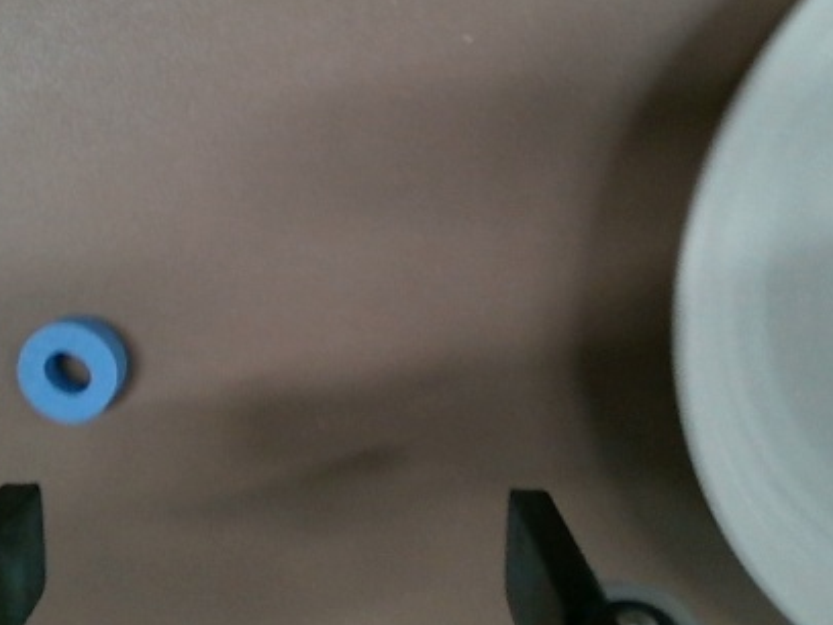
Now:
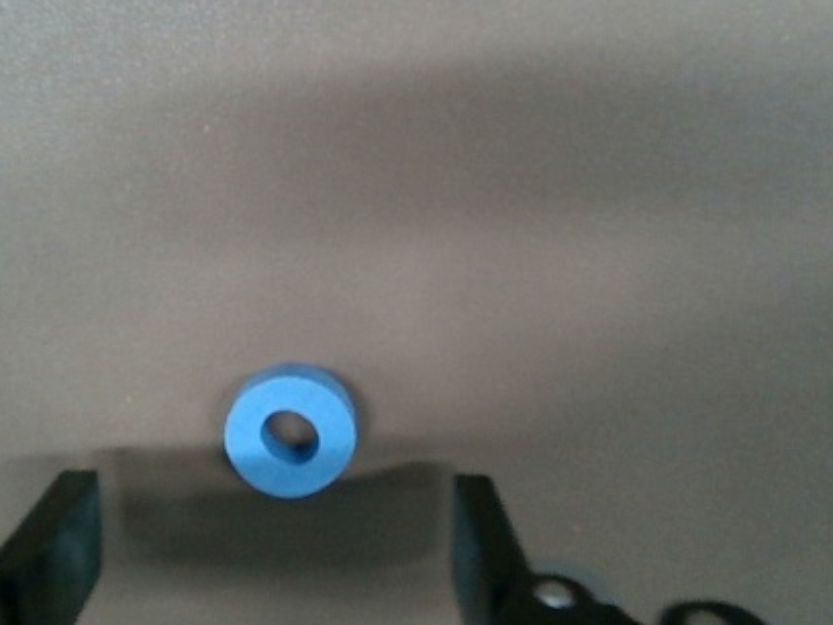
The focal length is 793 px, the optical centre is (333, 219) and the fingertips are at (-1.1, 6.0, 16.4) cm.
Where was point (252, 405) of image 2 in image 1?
[37, 345]
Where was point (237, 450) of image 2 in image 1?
[25, 381]
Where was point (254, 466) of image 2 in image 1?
[38, 394]
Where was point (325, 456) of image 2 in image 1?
[95, 389]
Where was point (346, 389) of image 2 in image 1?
[117, 336]
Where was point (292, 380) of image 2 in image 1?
[69, 327]
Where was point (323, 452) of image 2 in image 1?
[93, 385]
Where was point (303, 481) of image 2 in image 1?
[77, 408]
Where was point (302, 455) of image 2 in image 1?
[76, 387]
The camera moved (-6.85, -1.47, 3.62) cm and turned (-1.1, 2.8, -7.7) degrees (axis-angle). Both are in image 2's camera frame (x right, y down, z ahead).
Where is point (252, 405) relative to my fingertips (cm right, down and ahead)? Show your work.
Match in image 1: (37, 345)
Lens distortion: small
Corrected for the turn = (37, 345) rotated by (1.1, -2.8, 7.7) degrees = (-21, 288)
Parallax in x = -21 - 252 = -273 px
Pixels from centre = -21 - 333 = -354 px
Depth = (focal length * move right - pixels from centre * move ahead) / parallax = (793 * (-6.85) - (-354) * 3.62) / (-273) = (-5432.05 - (-1281.48)) / (-273) = -4150.57 / (-273) = 15.2 cm
Right of the camera = (x - centre x) * depth / focal length = (252 - 333) * 15.2 / 793 = -1.6 cm
Down from the camera = (y - centre y) * depth / focal length = (405 - 219) * 15.2 / 793 = 3.6 cm
From the fingertips = (right, down, depth) - fingertips = (-1.6, 3.6, 15.2) - (-1.1, 6.0, 16.4) = (-0.5, -2.4, -1.2) cm
Between the fingers? no
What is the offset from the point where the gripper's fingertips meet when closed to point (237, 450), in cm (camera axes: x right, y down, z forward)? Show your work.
Match in image 1: (25, 381)
Lens distortion: small
Corrected for the turn = (25, 381) rotated by (1.1, -2.8, 7.7) degrees = (-38, 322)
Parallax in x = -38 - 237 = -275 px
Pixels from centre = -38 - 333 = -371 px
Depth = (focal length * move right - pixels from centre * move ahead) / parallax = (793 * (-6.85) - (-371) * 3.62) / (-275) = (-5432.05 - (-1343.02)) / (-275) = -4089.03 / (-275) = 14.9 cm
Right of the camera = (x - centre x) * depth / focal length = (237 - 333) * 14.9 / 793 = -1.8 cm
Down from the camera = (y - centre y) * depth / focal length = (450 - 219) * 14.9 / 793 = 4.3 cm
From the fingertips = (right, down, depth) - fingertips = (-1.8, 4.3, 14.9) - (-1.1, 6.0, 16.4) = (-0.7, -1.7, -1.5) cm
Between the fingers? maybe
